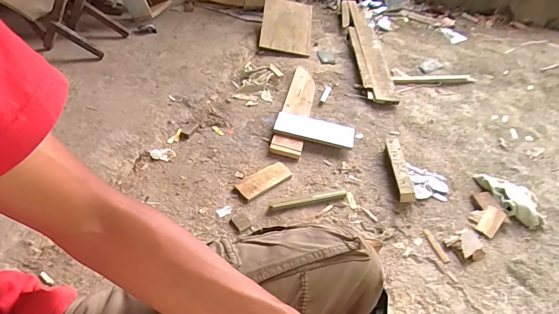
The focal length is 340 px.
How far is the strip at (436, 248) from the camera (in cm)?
90.5
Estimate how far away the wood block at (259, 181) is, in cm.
99.2
